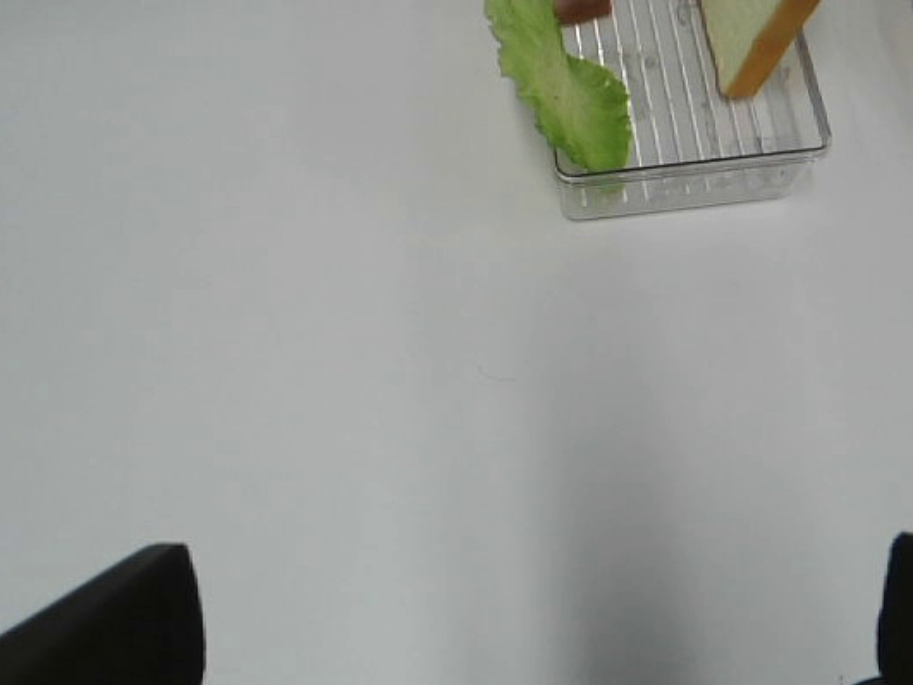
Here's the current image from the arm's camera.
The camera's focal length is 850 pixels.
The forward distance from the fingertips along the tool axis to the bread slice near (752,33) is 34 cm.
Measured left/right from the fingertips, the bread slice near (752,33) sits 11 cm right.
